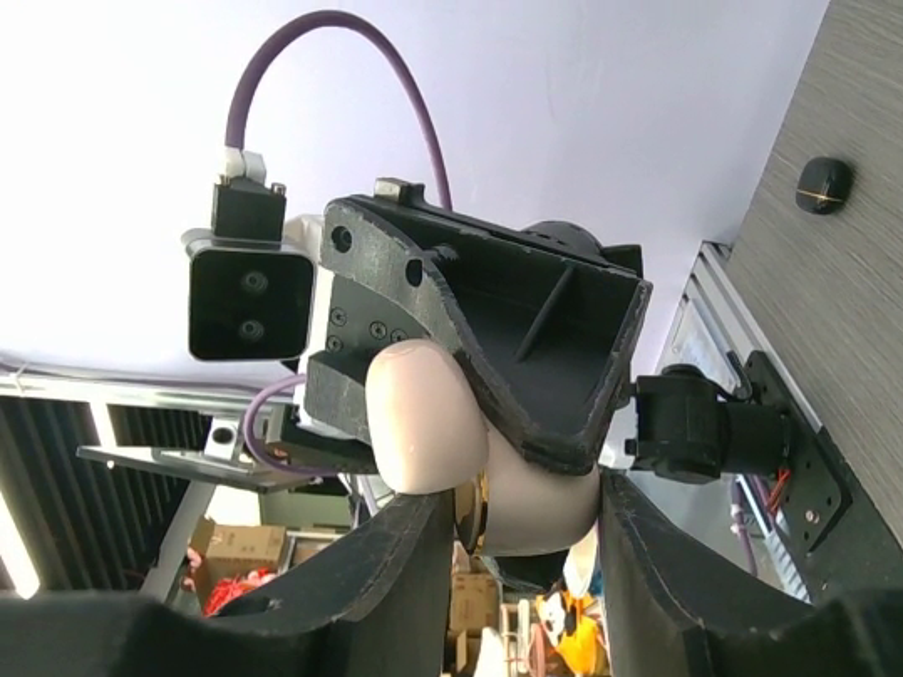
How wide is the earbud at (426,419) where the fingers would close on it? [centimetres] ~2.2 cm
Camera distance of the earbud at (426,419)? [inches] ~4.9 in
